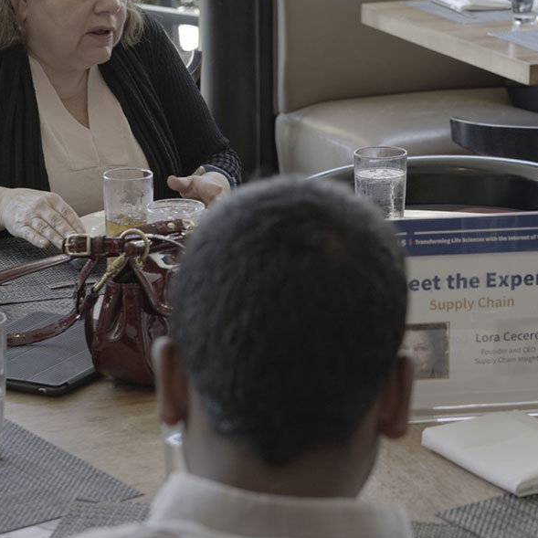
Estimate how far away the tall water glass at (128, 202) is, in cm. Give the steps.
Edge pixels: (119, 167), (118, 236)
Actual span ~ 10.1 cm
Apparent span = sqrt((119 - 118)**2 + (236 - 167)**2) = 69 px
Focal length ~ 1470 px
Depth = focal length * actual span / apparent span = 1470 * 10.1 / 69 = 215.2 cm
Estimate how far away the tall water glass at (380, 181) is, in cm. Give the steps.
Edge pixels: (387, 146), (387, 218)
Actual span ~ 10.8 cm
Apparent span = 218 - 146 = 72 px
Depth = focal length * actual span / apparent span = 1470 * 10.8 / 72 = 220.5 cm
